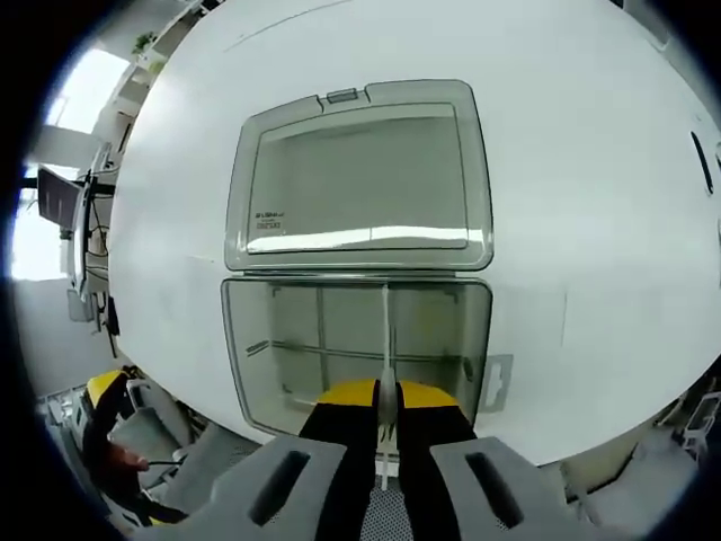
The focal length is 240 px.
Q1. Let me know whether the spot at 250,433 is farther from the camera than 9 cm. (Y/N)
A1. Y

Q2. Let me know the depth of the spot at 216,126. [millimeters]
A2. 189 mm

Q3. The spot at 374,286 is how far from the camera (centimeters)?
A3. 16.0 cm

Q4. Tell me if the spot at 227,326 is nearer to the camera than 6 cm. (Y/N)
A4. N

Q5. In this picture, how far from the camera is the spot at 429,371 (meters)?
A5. 0.156 m

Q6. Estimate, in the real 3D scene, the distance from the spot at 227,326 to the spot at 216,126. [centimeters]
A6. 23.3 cm

